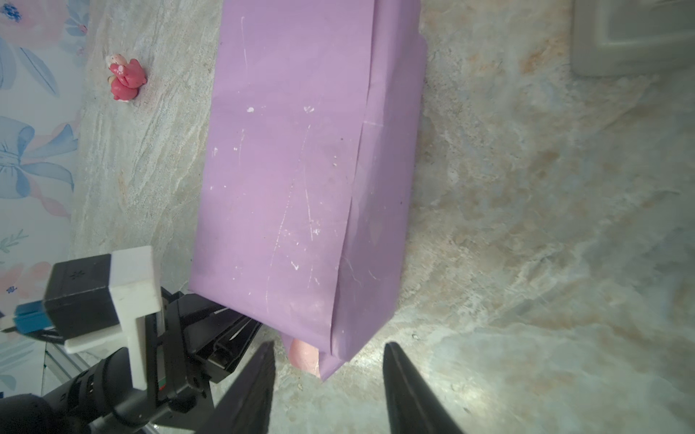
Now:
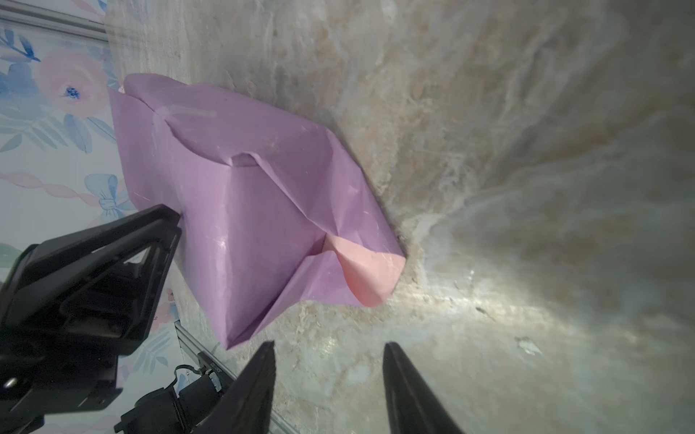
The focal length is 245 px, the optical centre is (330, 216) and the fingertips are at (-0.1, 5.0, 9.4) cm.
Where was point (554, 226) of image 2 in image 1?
[530, 367]
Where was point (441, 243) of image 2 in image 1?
[448, 352]
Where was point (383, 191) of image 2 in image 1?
[410, 295]
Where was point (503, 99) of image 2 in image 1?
[516, 275]
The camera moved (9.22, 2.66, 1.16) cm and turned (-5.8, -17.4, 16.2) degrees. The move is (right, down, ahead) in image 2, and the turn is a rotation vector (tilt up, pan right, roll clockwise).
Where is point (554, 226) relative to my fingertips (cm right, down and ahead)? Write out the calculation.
In image 1: (530, 367)
Lens distortion: small
With the camera's turn undone = (530, 367) rotated by (5.8, 17.4, -16.2) degrees = (734, 295)
Parallax in x = 734 − 554 = 180 px
Pixels from centre = 734 − 330 = 404 px
Depth = (focal length × move right − pixels from centre × move ahead) / parallax = (245 × 9.22 − 404 × 1.16) / 180 = (2258.9 − 468.64) / 180 = 1790.26 / 180 = 9.9 cm
Right of the camera = (x − centre x) × depth / focal length = (554 − 330) × 9.9 / 245 = 9.1 cm
Down from the camera = (y − centre y) × depth / focal length = (226 − 216) × 9.9 / 245 = 0.4 cm
Offset = (right, down, depth) − fingertips = (9.1, 0.4, 9.9) − (-0.1, 5.0, 9.4) = (9.2, -4.6, 0.5) cm
Between the fingers? no
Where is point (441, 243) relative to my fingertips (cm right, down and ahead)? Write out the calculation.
In image 1: (448, 352)
Lens distortion: small
With the camera's turn undone = (448, 352) rotated by (5.8, 17.4, -16.2) degrees = (590, 294)
Parallax in x = 590 − 441 = 149 px
Pixels from centre = 590 − 330 = 260 px
Depth = (focal length × move right − pixels from centre × move ahead) / parallax = (245 × 9.22 − 260 × 1.16) / 149 = (2258.9 − 301.6) / 149 = 1957.3 / 149 = 13.1 cm
Right of the camera = (x − centre x) × depth / focal length = (441 − 330) × 13.1 / 245 = 5.9 cm
Down from the camera = (y − centre y) × depth / focal length = (243 − 216) × 13.1 / 245 = 1.4 cm
Offset = (right, down, depth) − fingertips = (5.9, 1.4, 13.1) − (-0.1, 5.0, 9.4) = (6.0, -3.6, 3.7) cm
Between the fingers? no
